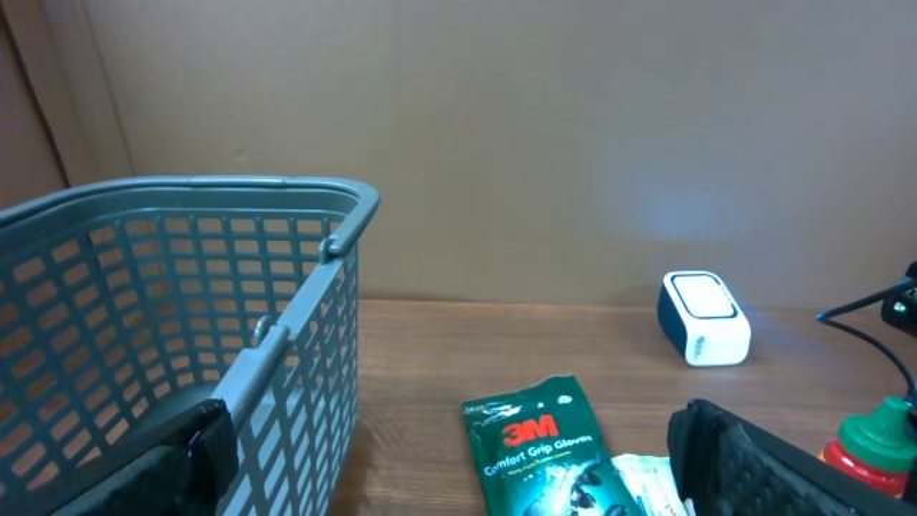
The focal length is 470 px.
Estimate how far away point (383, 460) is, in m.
0.494
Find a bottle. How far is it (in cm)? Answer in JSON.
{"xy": [870, 450], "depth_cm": 31.8}
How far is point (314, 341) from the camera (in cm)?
28.7
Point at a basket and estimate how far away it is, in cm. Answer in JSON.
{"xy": [161, 267], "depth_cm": 50.9}
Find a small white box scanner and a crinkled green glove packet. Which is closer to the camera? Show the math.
Small white box scanner: at (702, 317), depth ~ 62.4 cm
Crinkled green glove packet: at (542, 460), depth ~ 45.0 cm
Compare the depths: 45.0 < 62.4
Answer: crinkled green glove packet
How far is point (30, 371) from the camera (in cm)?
37.6
